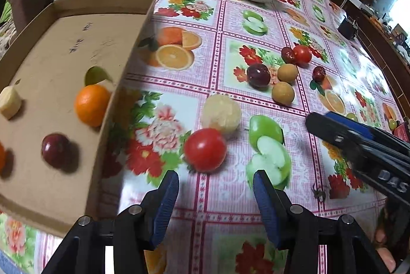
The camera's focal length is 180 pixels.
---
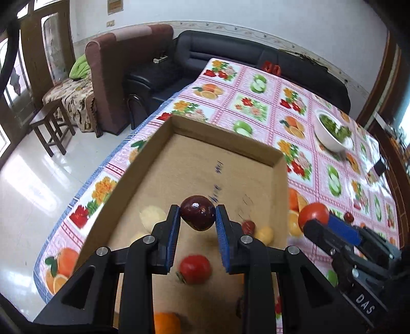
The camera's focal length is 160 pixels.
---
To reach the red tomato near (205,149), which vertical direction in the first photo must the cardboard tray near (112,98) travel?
down
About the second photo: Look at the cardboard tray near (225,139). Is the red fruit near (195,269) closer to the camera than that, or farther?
closer
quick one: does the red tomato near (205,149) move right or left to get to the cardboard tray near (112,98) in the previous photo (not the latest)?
left
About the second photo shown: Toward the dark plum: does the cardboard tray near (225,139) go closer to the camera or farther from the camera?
closer
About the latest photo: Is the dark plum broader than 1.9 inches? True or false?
false
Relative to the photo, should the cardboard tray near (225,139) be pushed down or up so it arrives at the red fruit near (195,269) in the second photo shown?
down
